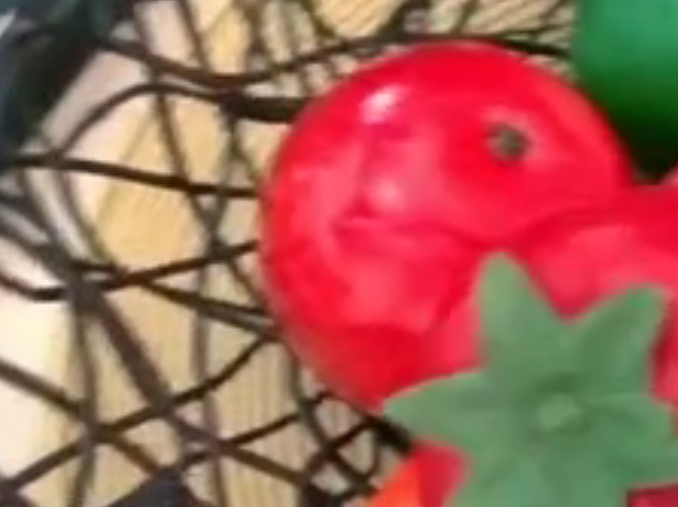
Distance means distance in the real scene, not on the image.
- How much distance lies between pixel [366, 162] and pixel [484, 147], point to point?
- Roughly 22 millimeters.
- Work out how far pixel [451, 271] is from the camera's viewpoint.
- Roughly 176 millimeters.
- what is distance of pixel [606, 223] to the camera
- Roughly 126 millimeters.
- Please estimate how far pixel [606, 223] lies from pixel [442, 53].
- Roughly 76 millimeters.
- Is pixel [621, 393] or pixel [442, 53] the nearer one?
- Pixel [621, 393].
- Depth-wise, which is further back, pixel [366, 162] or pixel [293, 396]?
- Pixel [293, 396].
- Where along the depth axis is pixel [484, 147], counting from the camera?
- Roughly 180 millimeters.
